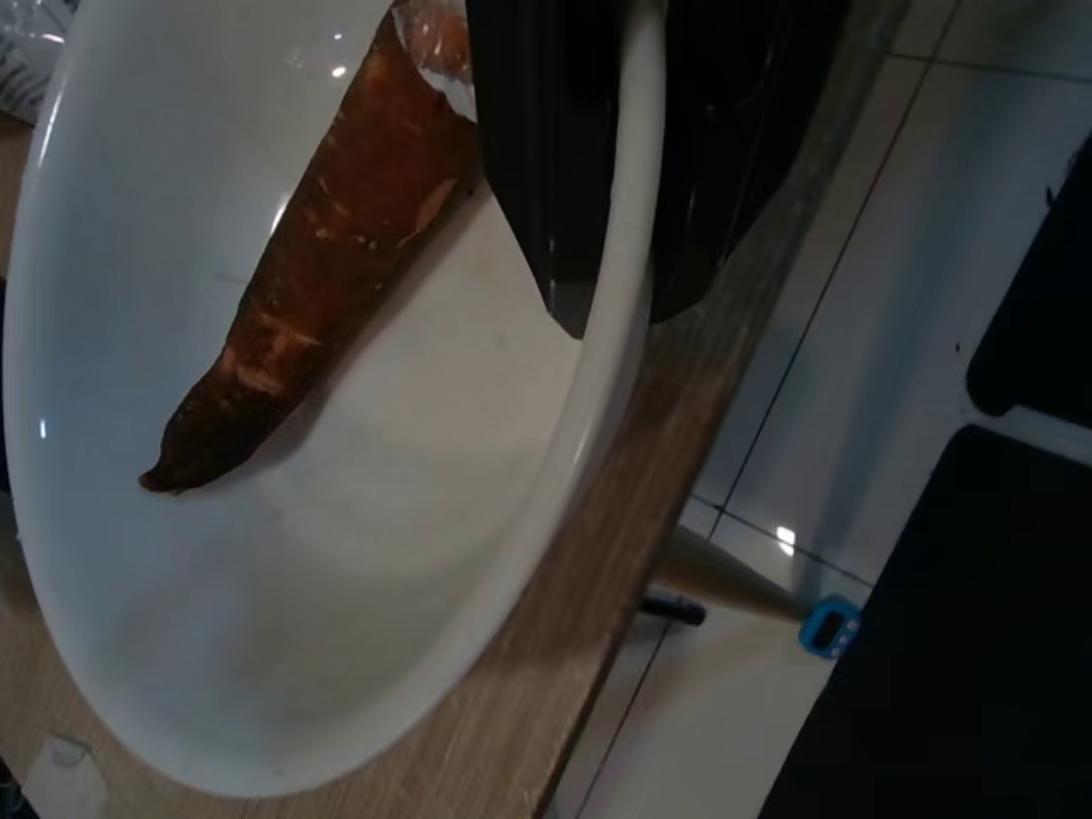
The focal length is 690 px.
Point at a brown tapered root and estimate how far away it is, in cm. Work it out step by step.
Position in the image: (326, 290)
Edge pixels: (275, 231), (390, 291)
Apparent size = √((390 − 275)² + (291 − 231)²) = 130 px
True size ≈ 2.3 cm
Distance from the camera = focal length × true size ÷ apparent size = 690 × 2.3 ÷ 130 = 12.2 cm
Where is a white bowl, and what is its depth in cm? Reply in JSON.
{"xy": [343, 562], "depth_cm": 13.6}
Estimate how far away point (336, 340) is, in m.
0.14
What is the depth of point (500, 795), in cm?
16.0
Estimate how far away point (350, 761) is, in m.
0.08
